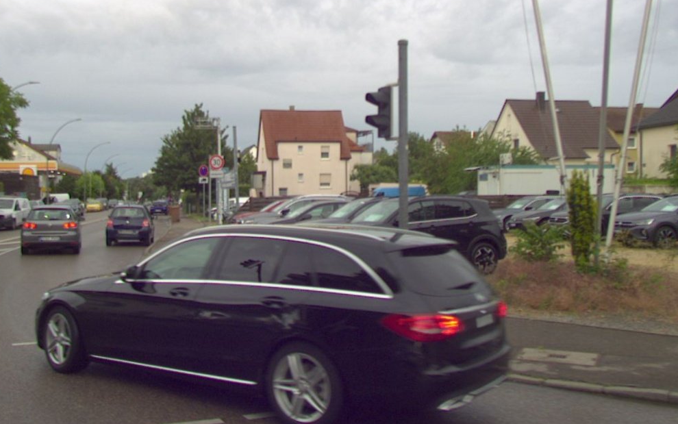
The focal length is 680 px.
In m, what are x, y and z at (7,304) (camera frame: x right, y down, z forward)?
(-5.43, 1.48, 10.71)

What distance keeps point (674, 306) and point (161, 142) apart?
2081 inches

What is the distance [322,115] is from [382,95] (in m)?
66.8

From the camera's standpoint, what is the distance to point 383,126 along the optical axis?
8.25 metres

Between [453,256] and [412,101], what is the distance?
390 cm

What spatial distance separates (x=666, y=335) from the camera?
7932 millimetres

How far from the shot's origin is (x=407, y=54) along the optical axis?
8038 mm

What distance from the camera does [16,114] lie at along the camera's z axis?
36.1 meters

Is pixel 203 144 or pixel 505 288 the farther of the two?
pixel 203 144

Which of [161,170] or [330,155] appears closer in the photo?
[161,170]

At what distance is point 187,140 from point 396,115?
48748mm

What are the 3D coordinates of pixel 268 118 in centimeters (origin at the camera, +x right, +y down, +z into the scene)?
(-771, -977, 7248)

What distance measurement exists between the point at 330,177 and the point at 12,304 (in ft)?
200

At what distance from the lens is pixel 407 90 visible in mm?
8063

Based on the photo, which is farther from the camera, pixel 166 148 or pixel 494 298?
pixel 166 148

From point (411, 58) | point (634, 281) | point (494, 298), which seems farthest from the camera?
point (634, 281)

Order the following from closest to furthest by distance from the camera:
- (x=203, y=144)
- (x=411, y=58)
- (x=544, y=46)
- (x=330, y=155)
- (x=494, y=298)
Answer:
(x=494, y=298) → (x=411, y=58) → (x=544, y=46) → (x=203, y=144) → (x=330, y=155)

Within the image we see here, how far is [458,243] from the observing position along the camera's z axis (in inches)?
185

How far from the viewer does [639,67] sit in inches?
452

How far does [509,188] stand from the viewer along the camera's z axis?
34.0 metres

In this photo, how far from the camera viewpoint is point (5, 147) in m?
34.1

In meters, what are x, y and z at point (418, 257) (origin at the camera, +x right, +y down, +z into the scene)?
(0.52, 0.29, 4.65)

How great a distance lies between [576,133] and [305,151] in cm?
2575
